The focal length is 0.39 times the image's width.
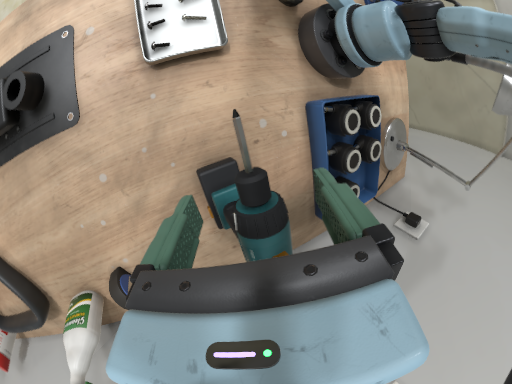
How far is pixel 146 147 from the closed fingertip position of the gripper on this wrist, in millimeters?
197

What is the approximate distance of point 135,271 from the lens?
0.267 ft

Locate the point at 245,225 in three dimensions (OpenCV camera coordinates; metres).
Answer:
(-0.008, 0.026, 0.151)

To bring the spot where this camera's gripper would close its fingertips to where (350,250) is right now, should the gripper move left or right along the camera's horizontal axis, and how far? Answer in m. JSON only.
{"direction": "right", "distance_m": 0.033}

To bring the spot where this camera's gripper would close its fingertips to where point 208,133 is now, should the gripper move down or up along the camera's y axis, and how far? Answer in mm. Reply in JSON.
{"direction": "up", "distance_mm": 92}

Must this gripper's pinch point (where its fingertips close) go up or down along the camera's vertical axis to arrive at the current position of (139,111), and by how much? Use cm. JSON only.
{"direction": "up", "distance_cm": 11.7}

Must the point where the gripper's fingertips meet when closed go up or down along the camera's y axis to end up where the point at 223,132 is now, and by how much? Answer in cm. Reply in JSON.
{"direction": "up", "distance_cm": 9.6}

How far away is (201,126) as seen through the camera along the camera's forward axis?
10.81 inches

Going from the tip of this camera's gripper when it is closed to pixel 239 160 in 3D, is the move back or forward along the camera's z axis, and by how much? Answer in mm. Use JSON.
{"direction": "forward", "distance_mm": 167}

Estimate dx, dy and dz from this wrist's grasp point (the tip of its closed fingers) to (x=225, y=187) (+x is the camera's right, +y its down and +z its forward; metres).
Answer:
(-0.045, -0.011, 0.139)

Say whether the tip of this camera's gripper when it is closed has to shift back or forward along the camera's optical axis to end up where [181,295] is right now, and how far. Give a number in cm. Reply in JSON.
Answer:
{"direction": "back", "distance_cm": 9.6}

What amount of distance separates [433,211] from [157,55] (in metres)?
0.760

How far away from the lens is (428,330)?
18.9 cm

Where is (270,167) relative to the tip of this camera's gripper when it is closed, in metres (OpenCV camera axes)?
(0.027, -0.048, 0.197)

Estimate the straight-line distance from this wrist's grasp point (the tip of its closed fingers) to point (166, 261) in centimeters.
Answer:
8.4

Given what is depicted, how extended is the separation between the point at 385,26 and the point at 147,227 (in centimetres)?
47.0

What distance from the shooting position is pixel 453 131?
85.1 cm

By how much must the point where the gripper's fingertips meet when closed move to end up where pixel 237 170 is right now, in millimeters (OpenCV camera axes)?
(-27, -36, 140)

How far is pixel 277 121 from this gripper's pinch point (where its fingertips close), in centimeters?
21.5
